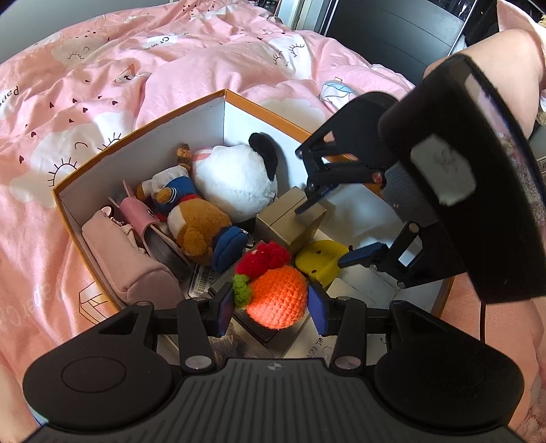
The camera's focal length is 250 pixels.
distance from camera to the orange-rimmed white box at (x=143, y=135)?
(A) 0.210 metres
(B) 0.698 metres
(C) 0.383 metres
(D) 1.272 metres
A

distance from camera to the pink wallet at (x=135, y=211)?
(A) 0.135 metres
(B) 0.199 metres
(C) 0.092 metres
B

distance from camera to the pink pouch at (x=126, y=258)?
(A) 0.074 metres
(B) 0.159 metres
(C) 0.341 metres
B

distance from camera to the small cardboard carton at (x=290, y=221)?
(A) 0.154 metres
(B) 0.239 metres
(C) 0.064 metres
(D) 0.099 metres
B

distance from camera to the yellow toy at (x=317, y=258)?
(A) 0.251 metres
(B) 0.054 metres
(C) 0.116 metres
A

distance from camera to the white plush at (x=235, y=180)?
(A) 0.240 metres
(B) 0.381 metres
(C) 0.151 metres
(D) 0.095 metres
A

